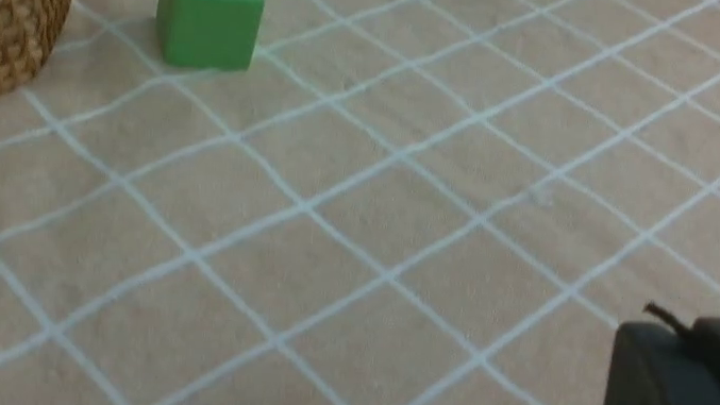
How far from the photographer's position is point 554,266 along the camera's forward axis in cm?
33.2

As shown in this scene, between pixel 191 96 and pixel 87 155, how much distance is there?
52 mm

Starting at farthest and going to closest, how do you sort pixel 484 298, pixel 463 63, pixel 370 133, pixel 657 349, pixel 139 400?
1. pixel 463 63
2. pixel 370 133
3. pixel 484 298
4. pixel 139 400
5. pixel 657 349

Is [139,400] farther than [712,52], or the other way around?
[712,52]

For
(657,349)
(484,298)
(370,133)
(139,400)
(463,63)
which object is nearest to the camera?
(657,349)

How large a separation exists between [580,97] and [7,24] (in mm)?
235

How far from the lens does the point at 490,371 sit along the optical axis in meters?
0.292

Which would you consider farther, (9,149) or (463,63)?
(463,63)

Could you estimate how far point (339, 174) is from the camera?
343mm

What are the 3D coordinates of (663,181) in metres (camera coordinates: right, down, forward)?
(0.117, -0.009, 0.381)

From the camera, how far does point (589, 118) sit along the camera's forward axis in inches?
15.89

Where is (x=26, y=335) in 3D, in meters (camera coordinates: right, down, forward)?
(-0.093, 0.037, 0.264)

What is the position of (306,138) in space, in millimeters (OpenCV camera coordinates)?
(-20, -24, 354)

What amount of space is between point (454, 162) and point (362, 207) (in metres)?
0.049

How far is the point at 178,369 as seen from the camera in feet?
0.877

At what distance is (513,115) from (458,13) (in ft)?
0.250

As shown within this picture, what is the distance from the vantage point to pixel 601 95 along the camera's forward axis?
41.9cm

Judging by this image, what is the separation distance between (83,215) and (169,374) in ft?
0.218

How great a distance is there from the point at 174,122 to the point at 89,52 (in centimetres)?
5.2

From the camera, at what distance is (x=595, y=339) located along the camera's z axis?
311 millimetres

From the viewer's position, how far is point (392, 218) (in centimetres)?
33.2

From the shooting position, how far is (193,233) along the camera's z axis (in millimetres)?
306
